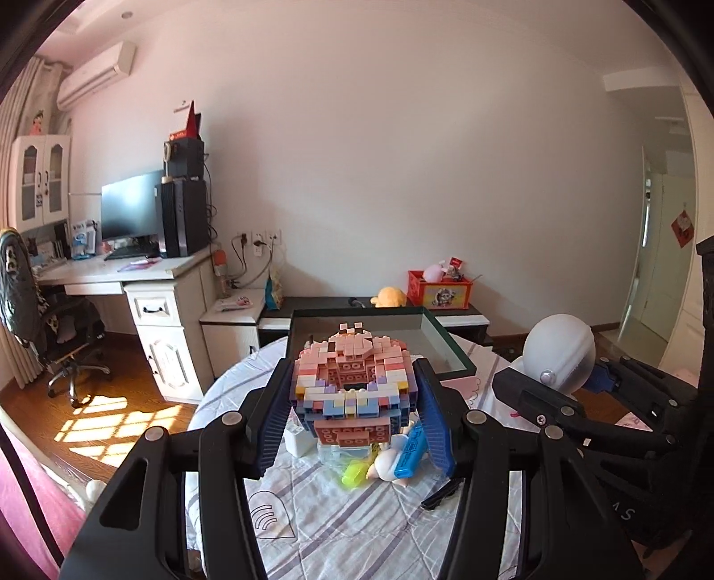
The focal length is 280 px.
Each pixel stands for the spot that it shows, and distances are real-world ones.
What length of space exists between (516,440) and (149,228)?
1.692m

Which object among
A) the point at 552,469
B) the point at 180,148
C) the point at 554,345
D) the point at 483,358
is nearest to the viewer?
the point at 552,469

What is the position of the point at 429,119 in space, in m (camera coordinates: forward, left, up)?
(1.304, -0.453, 1.004)

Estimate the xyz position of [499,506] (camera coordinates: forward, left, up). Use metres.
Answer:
(0.041, -0.034, -0.048)

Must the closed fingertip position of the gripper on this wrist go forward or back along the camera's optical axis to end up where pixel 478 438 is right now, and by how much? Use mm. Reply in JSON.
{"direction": "back", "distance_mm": 64}

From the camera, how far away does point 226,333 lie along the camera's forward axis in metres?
1.214

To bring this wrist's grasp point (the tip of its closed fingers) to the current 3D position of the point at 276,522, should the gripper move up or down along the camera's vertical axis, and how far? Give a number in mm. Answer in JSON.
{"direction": "down", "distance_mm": 191}

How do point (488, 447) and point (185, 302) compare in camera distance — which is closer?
point (488, 447)

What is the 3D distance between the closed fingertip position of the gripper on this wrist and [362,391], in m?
0.033

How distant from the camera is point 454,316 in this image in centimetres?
139.6

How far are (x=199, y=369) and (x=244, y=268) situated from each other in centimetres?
61.9

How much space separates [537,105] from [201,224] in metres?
2.323

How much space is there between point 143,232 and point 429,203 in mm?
1663

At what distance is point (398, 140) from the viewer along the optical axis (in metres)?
1.338

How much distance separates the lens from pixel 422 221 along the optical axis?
4.938ft

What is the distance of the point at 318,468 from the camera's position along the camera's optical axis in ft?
0.884

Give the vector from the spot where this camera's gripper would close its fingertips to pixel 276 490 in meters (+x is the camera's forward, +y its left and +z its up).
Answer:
(0.102, 0.081, -0.178)

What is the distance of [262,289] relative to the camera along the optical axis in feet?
4.910

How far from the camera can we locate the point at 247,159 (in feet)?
4.255

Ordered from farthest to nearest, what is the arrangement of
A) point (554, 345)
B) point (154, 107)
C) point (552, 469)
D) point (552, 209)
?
point (552, 209) → point (154, 107) → point (554, 345) → point (552, 469)

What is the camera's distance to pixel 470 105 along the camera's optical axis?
1.277 metres

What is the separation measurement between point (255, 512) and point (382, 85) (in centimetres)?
175.0

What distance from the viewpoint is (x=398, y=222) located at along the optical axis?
1494mm

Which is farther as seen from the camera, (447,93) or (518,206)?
(518,206)

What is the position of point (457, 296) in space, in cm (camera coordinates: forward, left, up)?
(144.2, -58.5, -1.1)

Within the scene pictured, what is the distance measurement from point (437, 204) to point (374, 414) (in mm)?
1573

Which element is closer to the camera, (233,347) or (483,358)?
(483,358)
